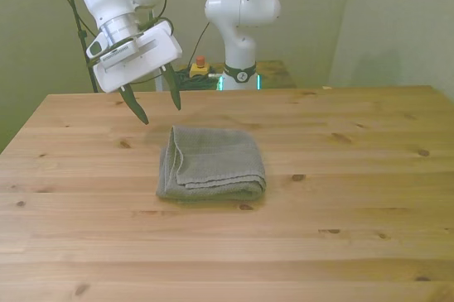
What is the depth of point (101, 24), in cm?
67.0
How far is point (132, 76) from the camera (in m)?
0.70
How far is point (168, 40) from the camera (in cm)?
65.8
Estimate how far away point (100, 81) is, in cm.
72.2
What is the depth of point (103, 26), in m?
0.66
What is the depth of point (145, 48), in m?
0.68
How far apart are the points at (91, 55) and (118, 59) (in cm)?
5.6
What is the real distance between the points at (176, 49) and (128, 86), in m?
0.14
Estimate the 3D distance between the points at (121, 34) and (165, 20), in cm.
9.3
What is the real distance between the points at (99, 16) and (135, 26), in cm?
7.3
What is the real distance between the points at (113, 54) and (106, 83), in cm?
7.0
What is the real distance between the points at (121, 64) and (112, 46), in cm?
4.0
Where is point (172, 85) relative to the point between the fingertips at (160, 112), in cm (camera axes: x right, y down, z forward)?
2.9, -5.8, -2.6
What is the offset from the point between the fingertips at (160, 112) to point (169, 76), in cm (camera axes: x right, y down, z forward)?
2.3, -7.7, -3.4
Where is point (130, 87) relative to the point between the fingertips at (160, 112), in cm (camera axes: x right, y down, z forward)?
-6.7, -5.7, 0.6
